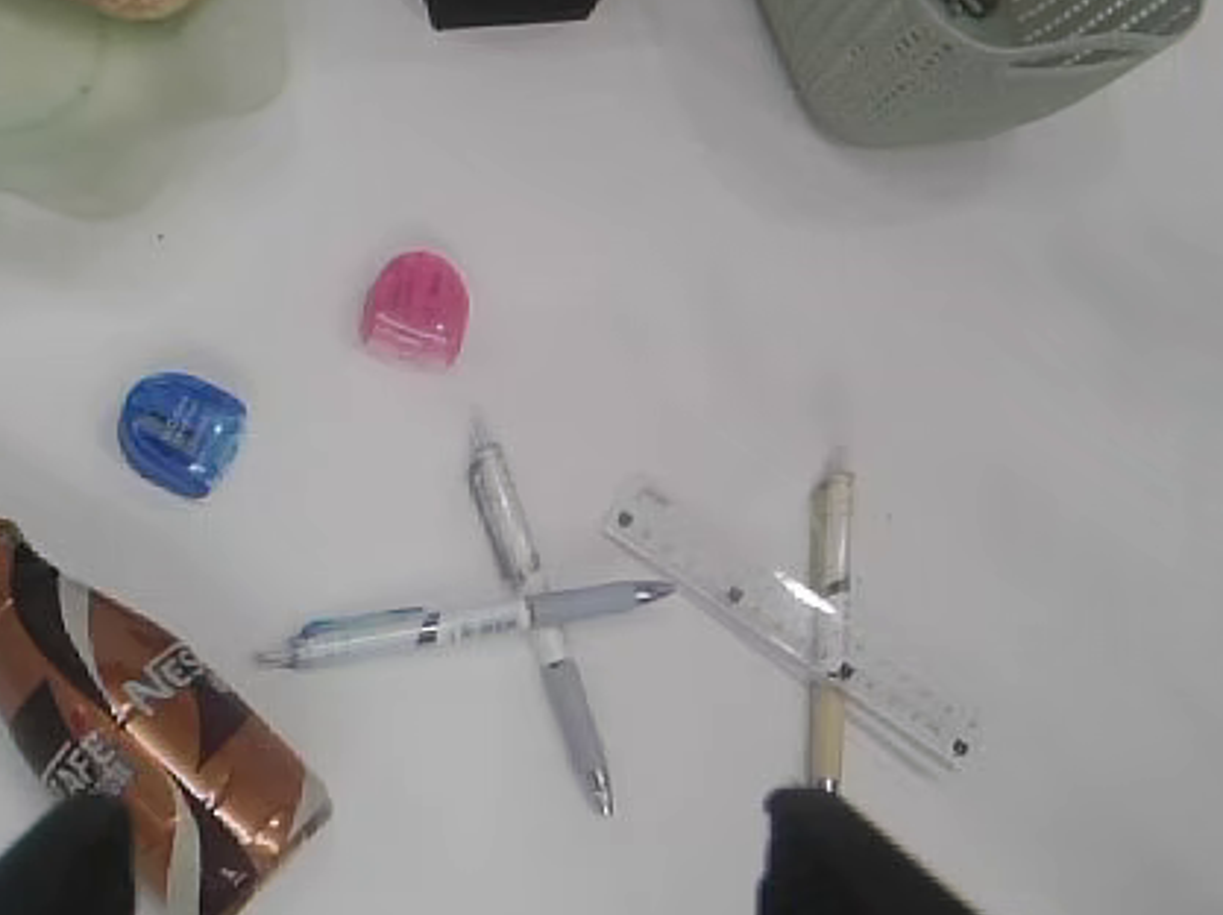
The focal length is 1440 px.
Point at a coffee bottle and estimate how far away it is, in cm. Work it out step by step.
Location: (118, 711)
Opposite edges: (16, 746), (147, 616)
Span in pixels = sqrt((147 - 16)**2 + (746 - 616)**2) = 185 px
Actual span ~ 5.3 cm
Depth = focal length * actual span / span in pixels = 1440 * 5.3 / 185 = 41.3 cm
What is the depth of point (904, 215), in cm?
62.7
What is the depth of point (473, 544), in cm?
52.3
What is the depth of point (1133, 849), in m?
0.567
